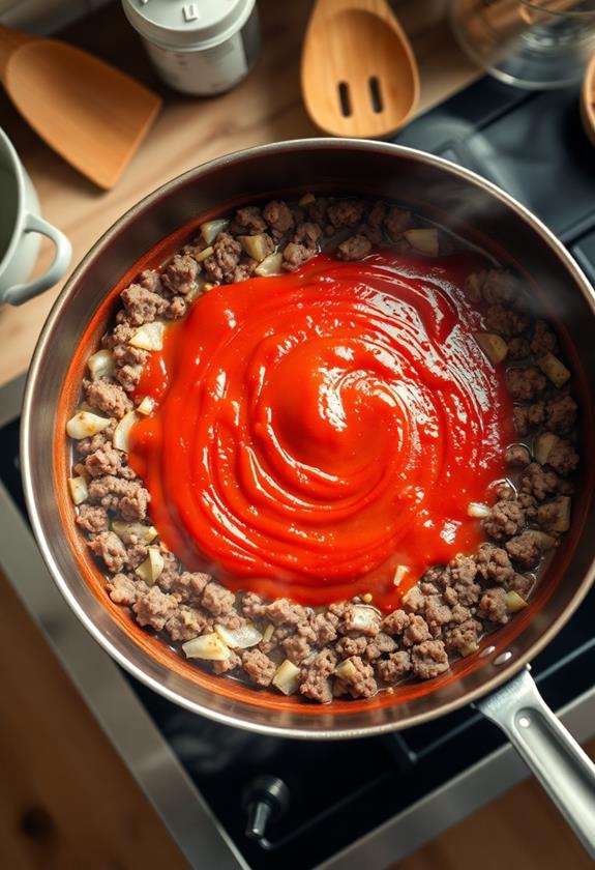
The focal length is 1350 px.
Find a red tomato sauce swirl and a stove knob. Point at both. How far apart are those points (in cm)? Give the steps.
Red tomato sauce swirl: at (325, 427), depth ≈ 70.8 cm
Stove knob: at (264, 804), depth ≈ 71.4 cm
Gap in the image plane ≈ 20.1 cm
Depth gap = 71.4 - 70.8 = 0.6 cm
Straight-line distance = sqrt(gap in the image plane^2 + depth gap^2) = sqrt(20.1^2 + 0.6^2) = 20.1 cm
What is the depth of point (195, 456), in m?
0.715
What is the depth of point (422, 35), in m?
0.769
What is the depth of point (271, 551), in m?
0.712
